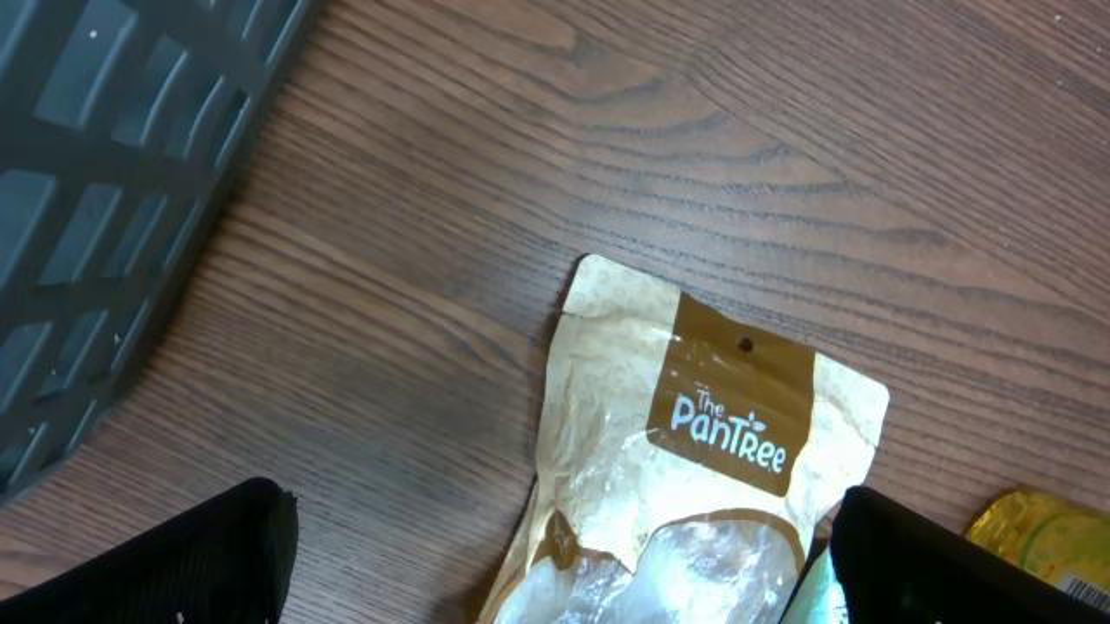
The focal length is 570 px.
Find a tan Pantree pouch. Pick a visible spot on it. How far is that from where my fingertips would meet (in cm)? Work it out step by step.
Where the fingertips would meet: pixel (550, 512), depth ≈ 9.5 cm
Tan Pantree pouch: pixel (711, 425), depth ≈ 21.4 cm
Forward = object depth − fingertip depth = 21.4 − 9.5 = 11.9 cm
Right of the fingertips ≈ 6.0 cm
Down from the fingertips ≈ 0.9 cm
Distance = √(forward² + right² + down²) = √(11.9² + 6.0² + 0.9²) = 13.4 cm
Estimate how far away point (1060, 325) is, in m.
0.260
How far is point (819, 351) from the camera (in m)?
0.250
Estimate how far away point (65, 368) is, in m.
0.171
